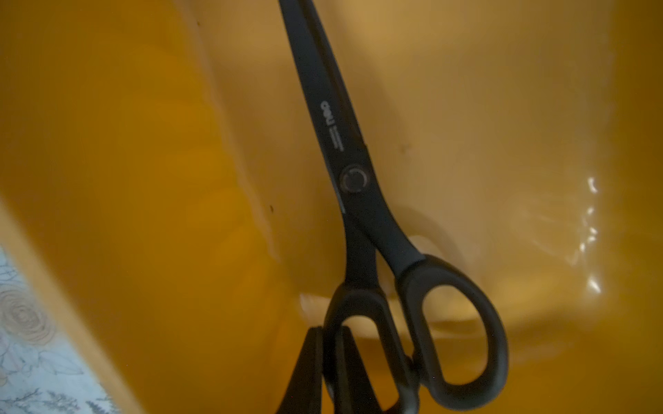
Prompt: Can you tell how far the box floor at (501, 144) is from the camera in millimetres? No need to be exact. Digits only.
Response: 85

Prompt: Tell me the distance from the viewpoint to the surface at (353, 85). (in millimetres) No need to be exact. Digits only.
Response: 82

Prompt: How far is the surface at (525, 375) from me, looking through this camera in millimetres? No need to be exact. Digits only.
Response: 107

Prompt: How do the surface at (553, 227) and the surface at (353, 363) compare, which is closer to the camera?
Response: surface at (353, 363)

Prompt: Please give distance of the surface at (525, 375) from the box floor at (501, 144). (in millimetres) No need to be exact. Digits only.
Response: 100

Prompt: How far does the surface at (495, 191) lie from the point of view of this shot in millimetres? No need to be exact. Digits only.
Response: 91

